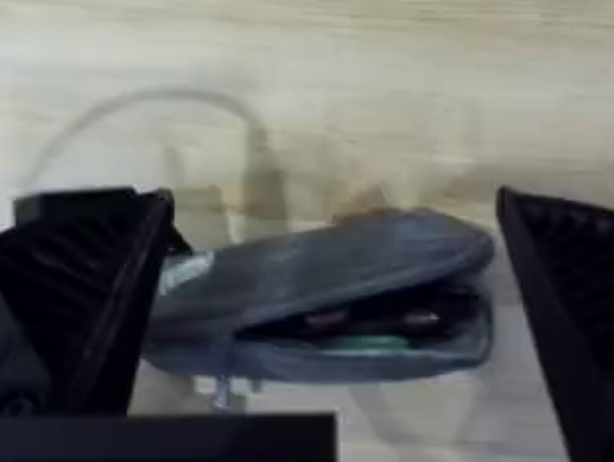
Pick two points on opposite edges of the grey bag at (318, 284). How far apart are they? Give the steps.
Physical size ≈ 9.4 cm
Opposite edges: (318, 231), (318, 381)
Apparent size = 381 - 231 = 150 px
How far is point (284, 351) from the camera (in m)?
0.394
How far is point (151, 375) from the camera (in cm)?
48.7
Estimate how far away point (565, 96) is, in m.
0.485
